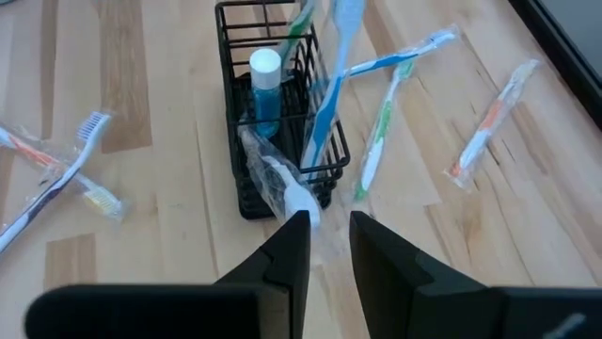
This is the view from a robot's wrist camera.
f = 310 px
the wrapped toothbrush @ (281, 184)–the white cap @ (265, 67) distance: 4.1 inches
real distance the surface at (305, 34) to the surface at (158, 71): 7.3 inches
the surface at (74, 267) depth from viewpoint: 9.7 inches
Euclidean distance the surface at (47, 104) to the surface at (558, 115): 22.0 inches
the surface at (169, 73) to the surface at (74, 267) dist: 8.1 inches
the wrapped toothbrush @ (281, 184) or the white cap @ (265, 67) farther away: The white cap
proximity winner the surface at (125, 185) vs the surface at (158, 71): The surface at (125, 185)
